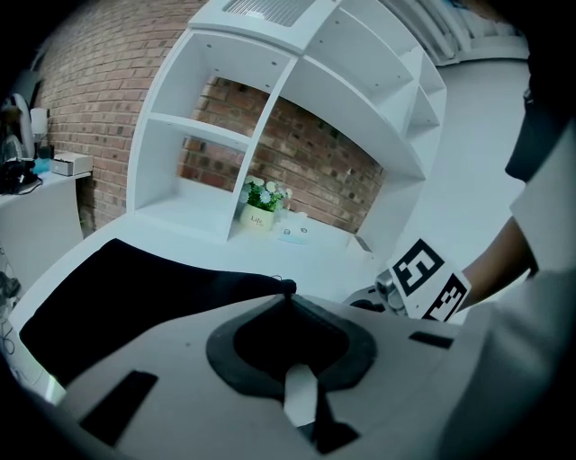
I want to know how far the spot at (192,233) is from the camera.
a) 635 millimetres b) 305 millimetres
b
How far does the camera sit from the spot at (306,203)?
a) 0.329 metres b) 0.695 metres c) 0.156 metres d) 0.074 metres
b
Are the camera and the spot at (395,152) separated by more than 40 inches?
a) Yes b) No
b
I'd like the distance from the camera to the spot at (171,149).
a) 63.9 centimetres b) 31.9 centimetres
b
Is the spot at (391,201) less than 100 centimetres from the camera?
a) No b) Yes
b
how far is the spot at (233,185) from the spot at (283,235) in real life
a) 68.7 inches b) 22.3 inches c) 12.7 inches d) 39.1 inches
c
